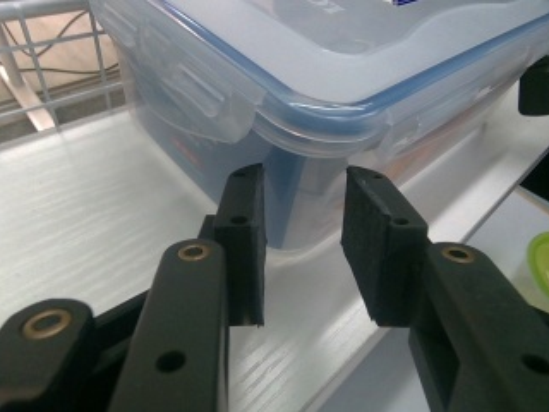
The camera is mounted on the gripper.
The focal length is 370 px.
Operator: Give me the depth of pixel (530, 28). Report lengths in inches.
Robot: roughly 6.3 inches
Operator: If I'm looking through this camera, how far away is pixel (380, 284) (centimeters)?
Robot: roughly 7.5 centimeters
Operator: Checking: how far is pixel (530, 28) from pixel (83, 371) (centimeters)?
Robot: roughly 20.2 centimeters
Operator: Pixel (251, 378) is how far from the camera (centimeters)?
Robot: roughly 9.8 centimeters
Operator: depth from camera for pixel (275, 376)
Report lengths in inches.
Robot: roughly 3.9 inches
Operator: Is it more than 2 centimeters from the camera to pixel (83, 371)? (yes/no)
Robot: yes
